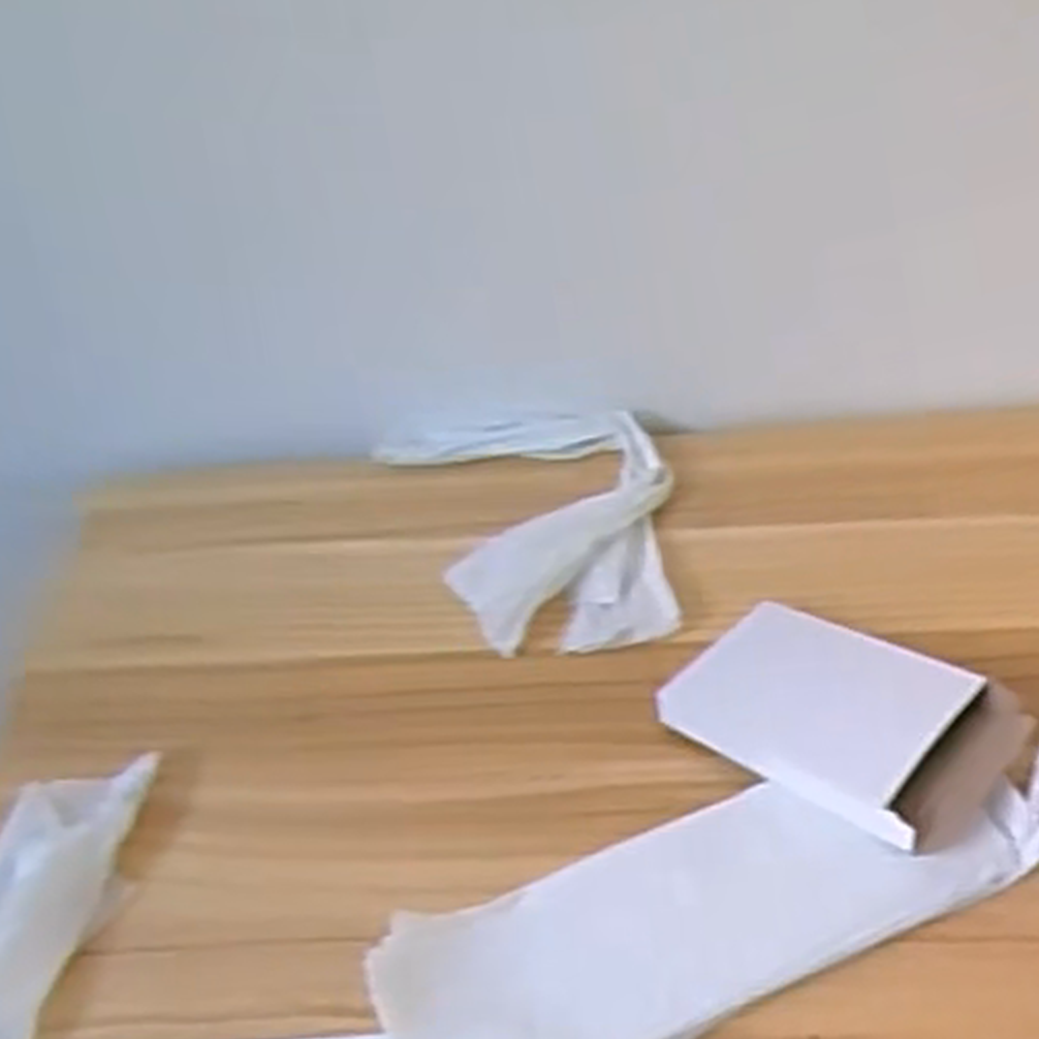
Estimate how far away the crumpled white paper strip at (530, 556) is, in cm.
75.5
